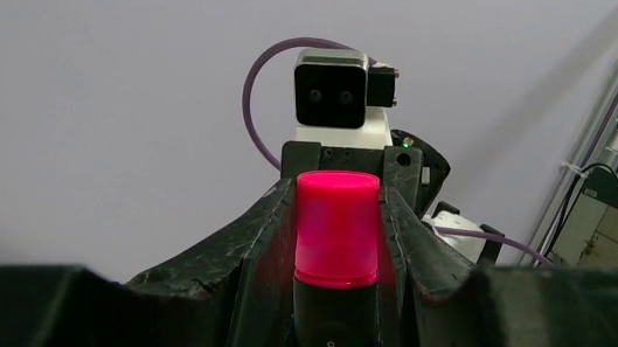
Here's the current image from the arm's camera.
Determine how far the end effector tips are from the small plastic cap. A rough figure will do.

1 cm.

